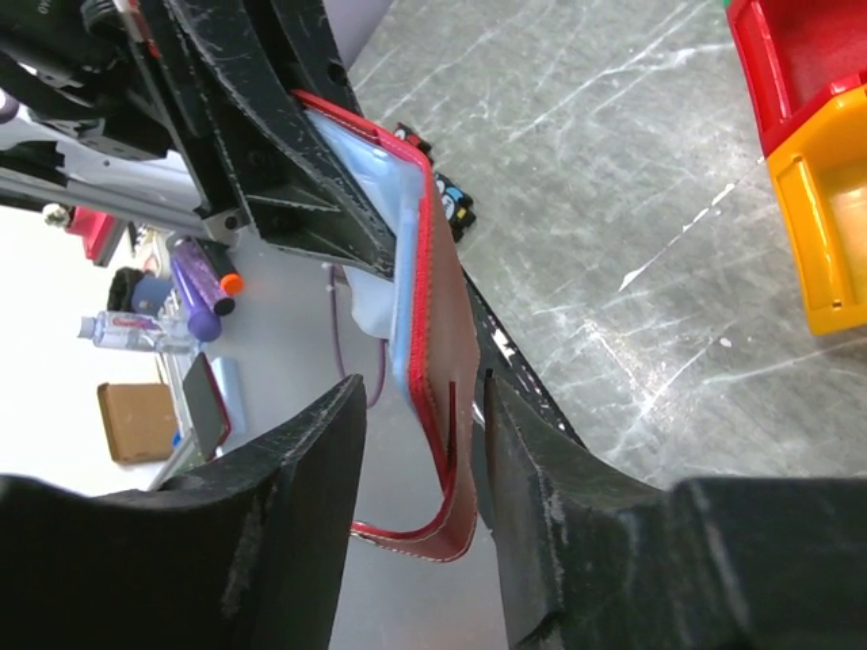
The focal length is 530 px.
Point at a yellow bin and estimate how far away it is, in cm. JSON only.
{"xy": [817, 168], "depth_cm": 33.6}
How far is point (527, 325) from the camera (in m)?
0.484
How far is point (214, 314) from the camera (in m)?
0.812
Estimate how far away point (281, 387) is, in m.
0.714
